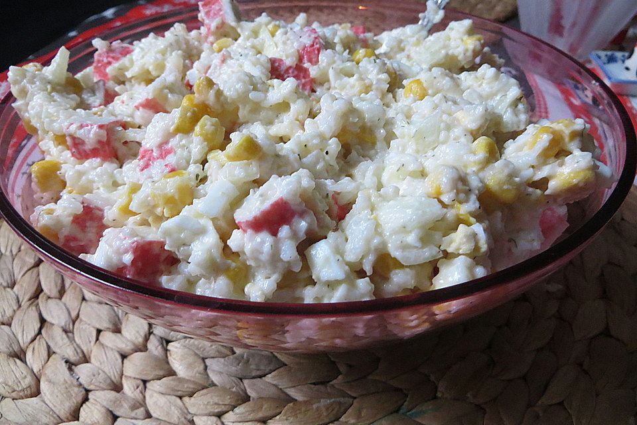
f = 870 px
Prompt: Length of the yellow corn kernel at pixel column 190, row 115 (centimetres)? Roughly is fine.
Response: 1 centimeter.

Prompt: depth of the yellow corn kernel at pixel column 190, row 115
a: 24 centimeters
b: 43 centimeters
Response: a

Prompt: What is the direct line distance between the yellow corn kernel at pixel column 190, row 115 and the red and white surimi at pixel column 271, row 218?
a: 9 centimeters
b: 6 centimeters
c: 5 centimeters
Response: c

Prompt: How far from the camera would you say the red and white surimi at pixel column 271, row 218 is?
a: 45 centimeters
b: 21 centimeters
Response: b

